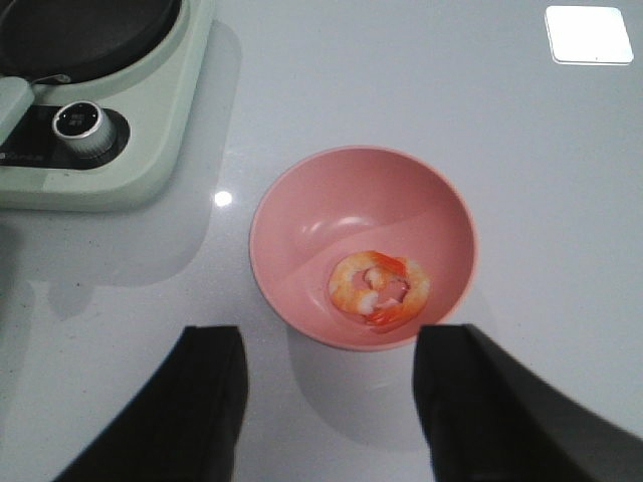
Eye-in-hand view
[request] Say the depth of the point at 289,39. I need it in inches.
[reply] 18.0 inches
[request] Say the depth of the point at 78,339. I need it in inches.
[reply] 13.0 inches
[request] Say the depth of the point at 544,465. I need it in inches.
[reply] 2.9 inches
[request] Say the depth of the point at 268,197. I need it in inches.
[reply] 12.1 inches
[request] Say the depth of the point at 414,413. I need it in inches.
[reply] 11.9 inches
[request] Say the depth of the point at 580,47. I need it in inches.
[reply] 17.3 inches
